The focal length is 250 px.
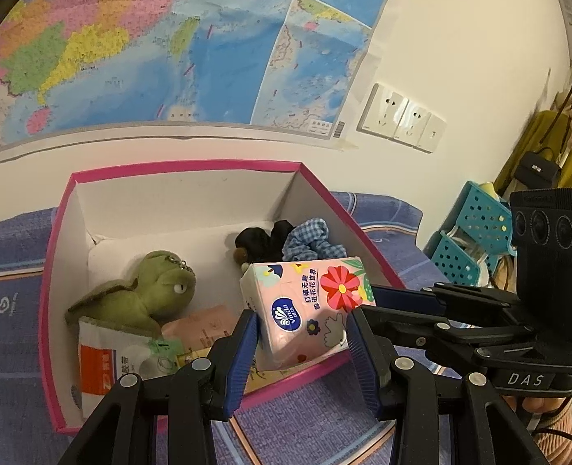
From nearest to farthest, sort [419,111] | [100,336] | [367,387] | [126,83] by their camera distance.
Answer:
[367,387], [100,336], [126,83], [419,111]

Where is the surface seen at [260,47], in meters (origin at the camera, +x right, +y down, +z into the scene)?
(-0.033, -0.215, 0.234)

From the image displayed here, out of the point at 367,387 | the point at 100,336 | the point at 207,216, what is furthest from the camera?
the point at 207,216

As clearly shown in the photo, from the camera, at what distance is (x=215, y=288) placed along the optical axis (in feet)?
0.90

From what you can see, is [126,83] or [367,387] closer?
[367,387]

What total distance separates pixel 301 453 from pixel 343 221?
24.6 centimetres

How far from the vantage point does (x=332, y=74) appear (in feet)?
0.96

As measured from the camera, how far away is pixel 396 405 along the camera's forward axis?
0.06 m

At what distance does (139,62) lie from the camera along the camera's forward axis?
0.19 metres

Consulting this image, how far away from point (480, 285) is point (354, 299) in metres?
0.85

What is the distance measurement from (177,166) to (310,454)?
1.054 feet

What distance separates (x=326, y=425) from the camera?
189 mm

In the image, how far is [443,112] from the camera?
1.371 ft

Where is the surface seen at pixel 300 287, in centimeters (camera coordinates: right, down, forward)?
(0.7, 2.7, 12.5)

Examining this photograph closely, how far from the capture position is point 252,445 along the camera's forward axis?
0.16 m

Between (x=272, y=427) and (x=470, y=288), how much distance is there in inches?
8.14

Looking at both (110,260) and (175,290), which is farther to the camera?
(110,260)

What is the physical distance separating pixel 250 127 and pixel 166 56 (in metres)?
0.14

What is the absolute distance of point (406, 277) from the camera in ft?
1.30

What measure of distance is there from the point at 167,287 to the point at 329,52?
0.33 meters

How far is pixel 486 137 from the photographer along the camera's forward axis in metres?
0.55

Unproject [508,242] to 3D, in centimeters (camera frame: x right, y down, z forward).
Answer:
(69.0, 1.6, 56.6)
